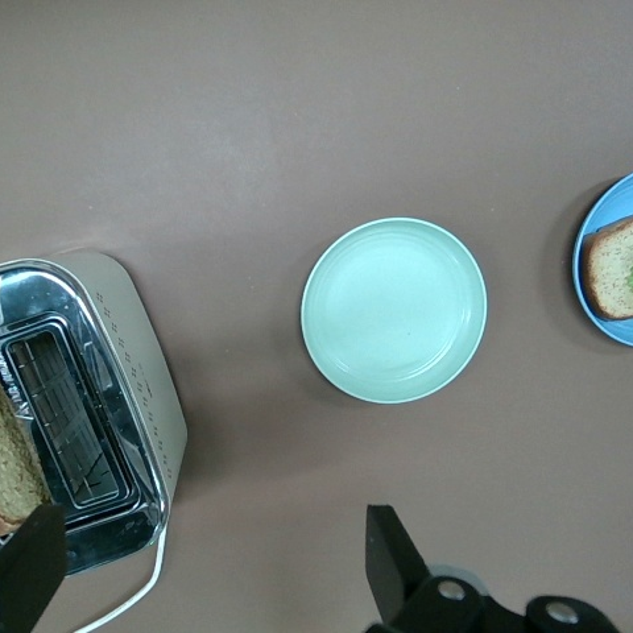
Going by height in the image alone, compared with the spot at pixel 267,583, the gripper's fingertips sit higher.
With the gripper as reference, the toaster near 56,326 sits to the left.
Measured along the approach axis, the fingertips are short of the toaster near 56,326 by 0.209m.
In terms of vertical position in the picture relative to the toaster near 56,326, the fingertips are further down.
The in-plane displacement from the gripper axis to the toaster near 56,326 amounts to 0.130m to the left and 0.041m up.
